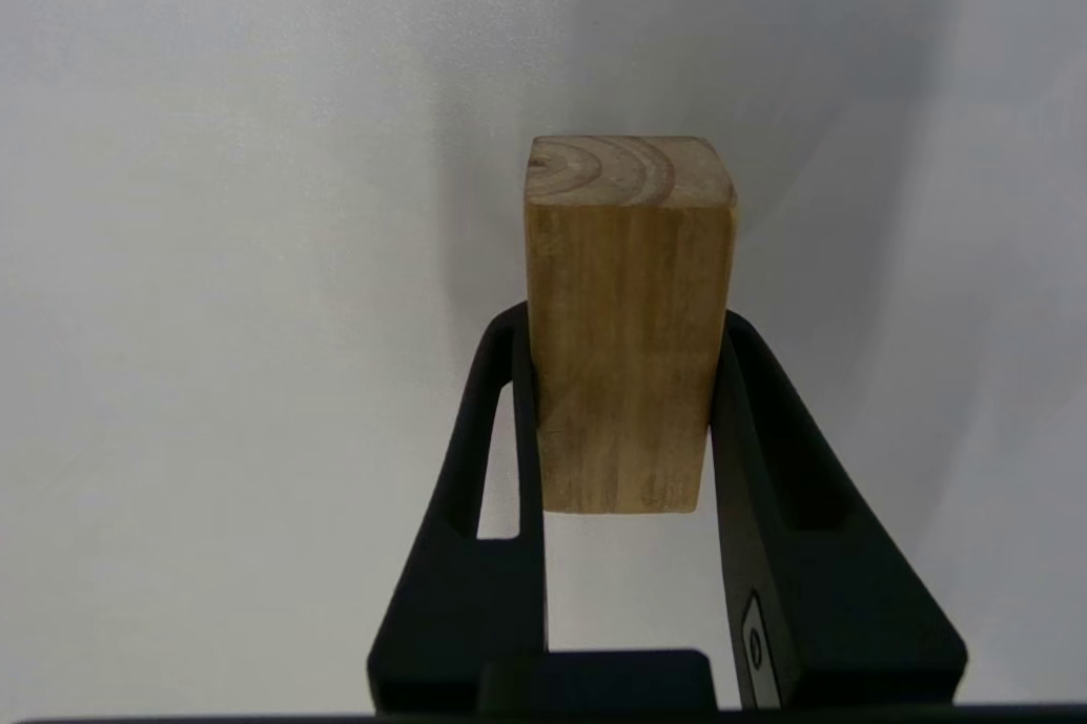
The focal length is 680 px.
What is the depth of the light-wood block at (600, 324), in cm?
10.2
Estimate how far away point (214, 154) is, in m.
0.130
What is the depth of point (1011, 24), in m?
0.111
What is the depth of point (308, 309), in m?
0.146
